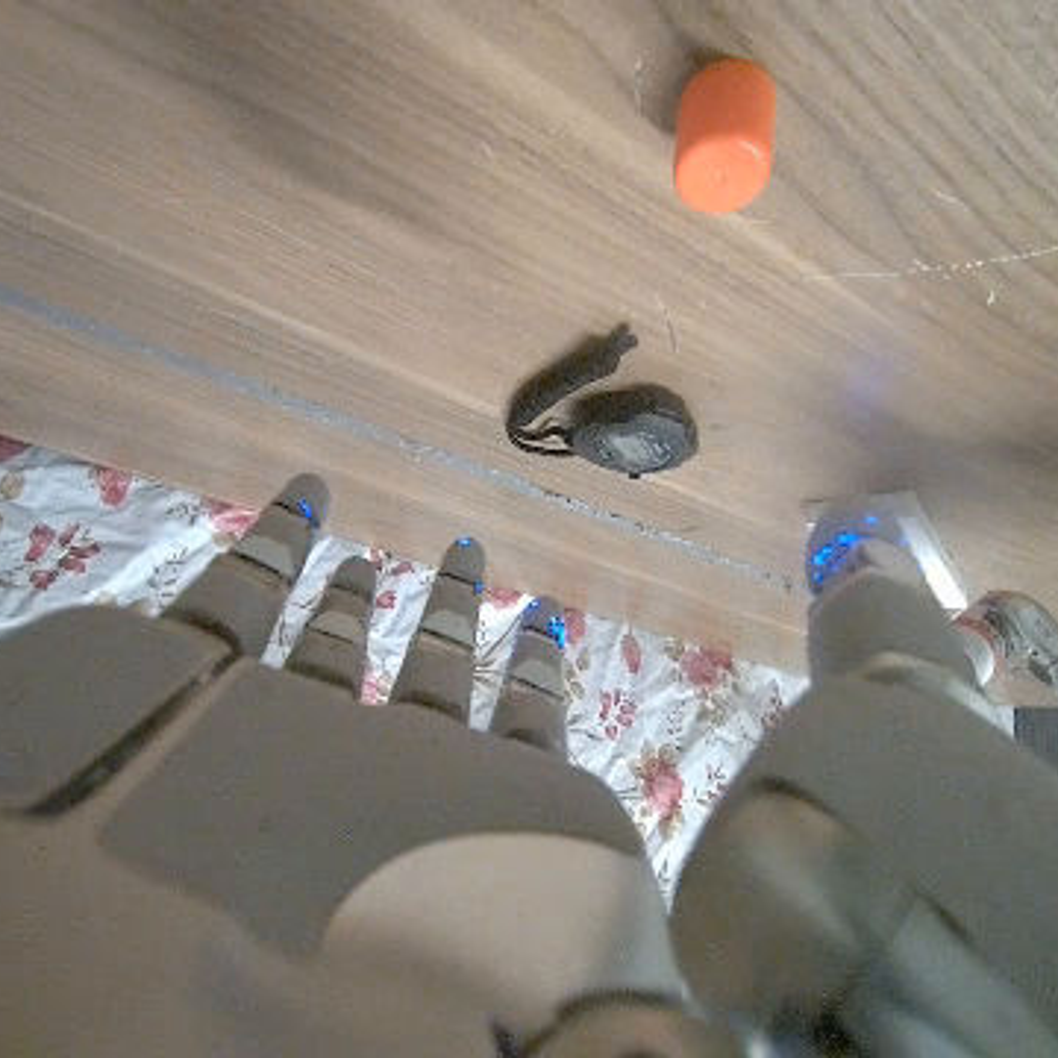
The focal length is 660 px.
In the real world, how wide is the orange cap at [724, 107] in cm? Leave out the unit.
2.4

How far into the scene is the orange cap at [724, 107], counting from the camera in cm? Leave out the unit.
17.4

